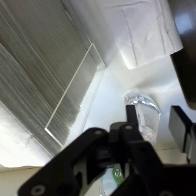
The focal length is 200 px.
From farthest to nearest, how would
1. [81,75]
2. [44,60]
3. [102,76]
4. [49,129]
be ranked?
[102,76]
[81,75]
[44,60]
[49,129]

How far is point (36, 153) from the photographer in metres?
0.204

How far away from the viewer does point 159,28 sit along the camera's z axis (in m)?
0.269

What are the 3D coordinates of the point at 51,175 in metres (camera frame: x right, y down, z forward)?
(-0.019, 0.033, 0.088)

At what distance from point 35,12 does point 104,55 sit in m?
0.121

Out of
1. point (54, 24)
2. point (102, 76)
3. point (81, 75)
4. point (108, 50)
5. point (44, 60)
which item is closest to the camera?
point (44, 60)

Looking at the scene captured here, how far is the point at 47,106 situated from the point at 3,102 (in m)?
0.048

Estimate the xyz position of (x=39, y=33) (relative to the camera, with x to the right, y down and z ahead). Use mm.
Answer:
(-65, -72, 234)

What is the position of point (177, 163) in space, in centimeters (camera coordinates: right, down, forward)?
(15.8, 13.1, 39.7)

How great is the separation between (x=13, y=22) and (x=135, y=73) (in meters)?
0.195

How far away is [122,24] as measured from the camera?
11.02 inches

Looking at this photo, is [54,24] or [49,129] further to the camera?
[54,24]

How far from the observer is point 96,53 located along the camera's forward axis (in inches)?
12.72

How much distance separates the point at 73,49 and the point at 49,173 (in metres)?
0.219

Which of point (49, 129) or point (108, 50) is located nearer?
point (49, 129)

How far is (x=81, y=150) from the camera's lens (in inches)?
4.08

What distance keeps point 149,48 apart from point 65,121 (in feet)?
0.524

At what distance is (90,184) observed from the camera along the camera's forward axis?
0.112 metres

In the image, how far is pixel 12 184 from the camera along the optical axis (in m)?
0.610

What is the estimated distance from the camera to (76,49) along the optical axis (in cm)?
29.2

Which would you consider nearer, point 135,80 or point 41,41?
point 41,41

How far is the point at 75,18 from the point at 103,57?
7.2cm

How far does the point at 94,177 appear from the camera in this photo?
116mm
